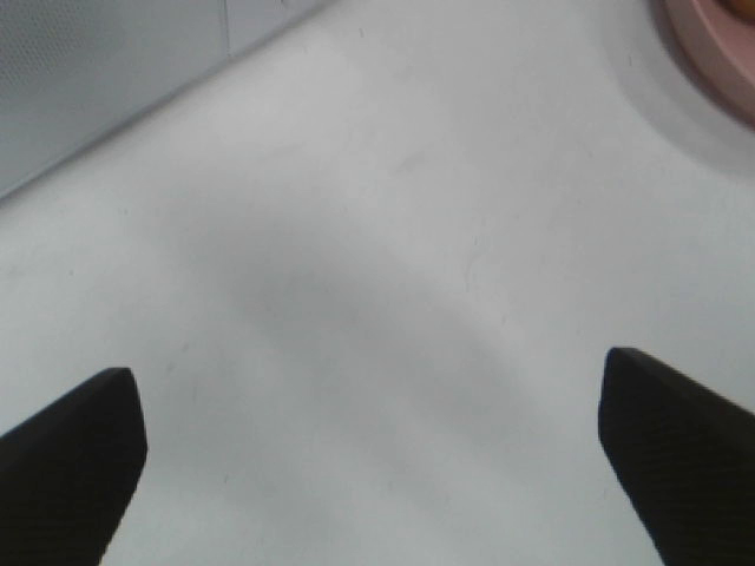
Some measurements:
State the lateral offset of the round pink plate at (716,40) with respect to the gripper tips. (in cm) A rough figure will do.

right: 19

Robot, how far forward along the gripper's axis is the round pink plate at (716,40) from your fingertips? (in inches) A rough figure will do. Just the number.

9

